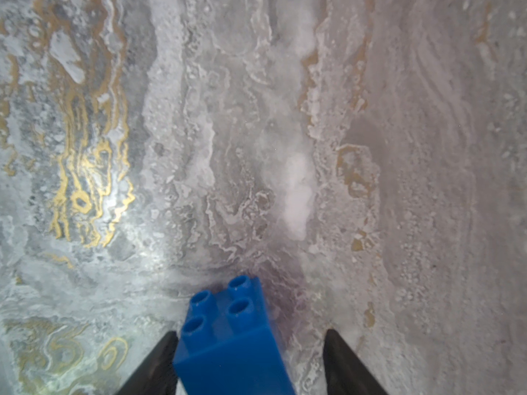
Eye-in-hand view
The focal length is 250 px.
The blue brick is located 2.1 centimetres from the end effector's fingertips.
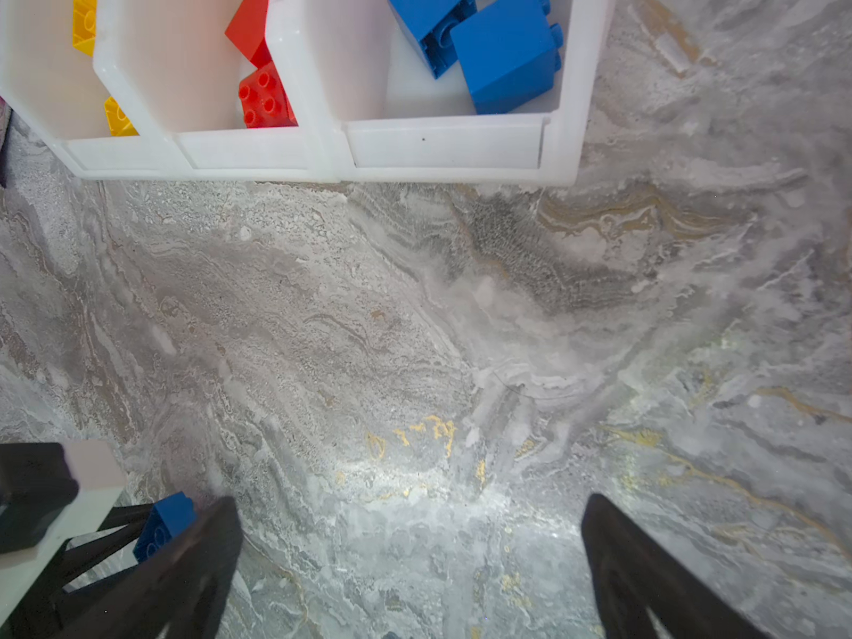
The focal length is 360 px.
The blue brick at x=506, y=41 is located 18.0 centimetres from the end effector's fingertips.
